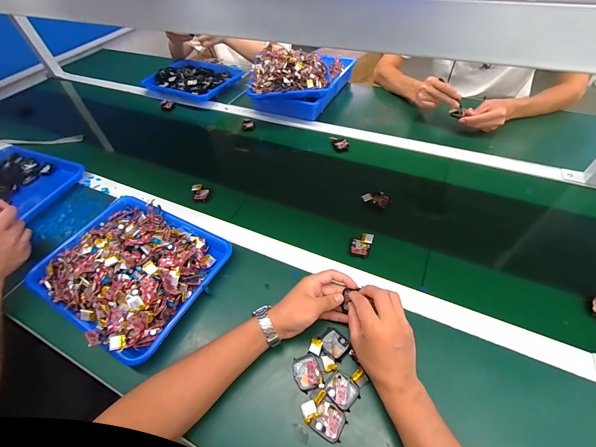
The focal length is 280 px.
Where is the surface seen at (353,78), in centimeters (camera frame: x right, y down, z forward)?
(45.0, -116.7, 220.9)

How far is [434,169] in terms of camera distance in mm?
688

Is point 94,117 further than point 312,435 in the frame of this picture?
Yes

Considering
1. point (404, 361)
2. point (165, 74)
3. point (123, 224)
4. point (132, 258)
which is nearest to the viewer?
point (404, 361)

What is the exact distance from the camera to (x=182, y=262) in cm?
50.4

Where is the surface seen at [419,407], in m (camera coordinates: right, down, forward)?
(0.142, 0.215, 0.322)

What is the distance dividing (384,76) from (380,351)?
2.841ft

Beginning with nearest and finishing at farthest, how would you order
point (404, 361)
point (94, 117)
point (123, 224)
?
point (404, 361) → point (123, 224) → point (94, 117)

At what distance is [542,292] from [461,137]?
494 mm

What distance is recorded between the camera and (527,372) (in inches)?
15.08

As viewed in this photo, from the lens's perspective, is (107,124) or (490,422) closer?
(490,422)

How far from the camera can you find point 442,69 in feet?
2.896

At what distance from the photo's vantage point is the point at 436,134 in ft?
2.658

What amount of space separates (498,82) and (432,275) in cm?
72.0

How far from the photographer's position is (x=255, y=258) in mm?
531

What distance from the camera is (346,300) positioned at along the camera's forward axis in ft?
1.398

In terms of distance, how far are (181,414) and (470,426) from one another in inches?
14.73

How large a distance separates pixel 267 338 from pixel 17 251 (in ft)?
1.583

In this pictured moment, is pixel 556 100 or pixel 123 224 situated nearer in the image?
pixel 123 224

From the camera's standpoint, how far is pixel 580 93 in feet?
2.428

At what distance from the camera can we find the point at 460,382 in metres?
0.389

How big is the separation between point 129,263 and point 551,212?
94.4 centimetres

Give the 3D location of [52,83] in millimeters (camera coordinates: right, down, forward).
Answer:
(-1014, -580, 1140)
